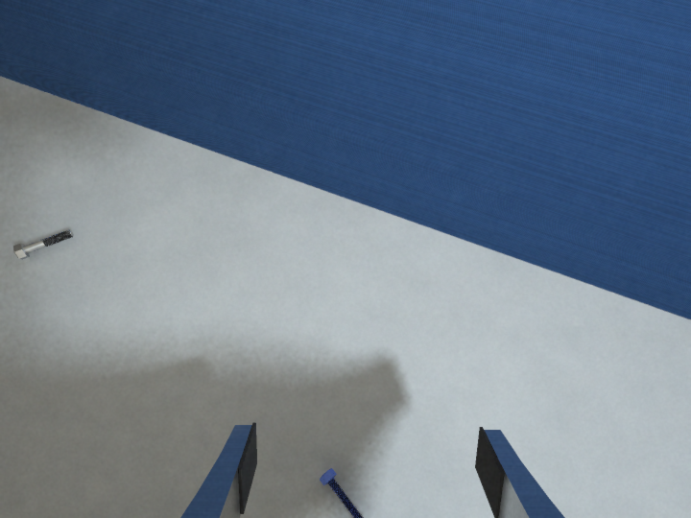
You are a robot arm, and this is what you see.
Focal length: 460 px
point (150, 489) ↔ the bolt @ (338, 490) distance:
8.2 cm.
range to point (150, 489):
20.0 cm.
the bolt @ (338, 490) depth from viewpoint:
19.8 cm.
